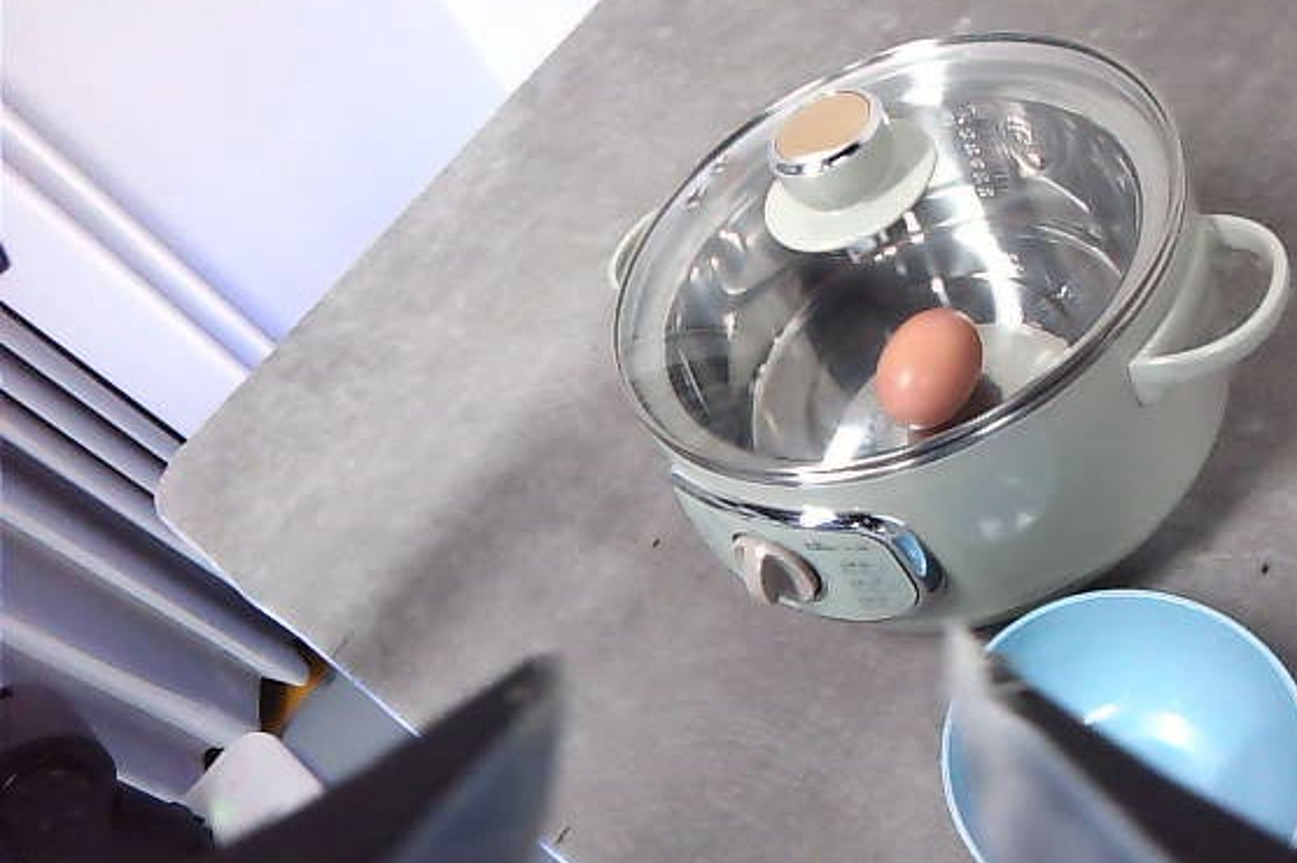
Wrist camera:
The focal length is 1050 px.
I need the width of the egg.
5.2cm
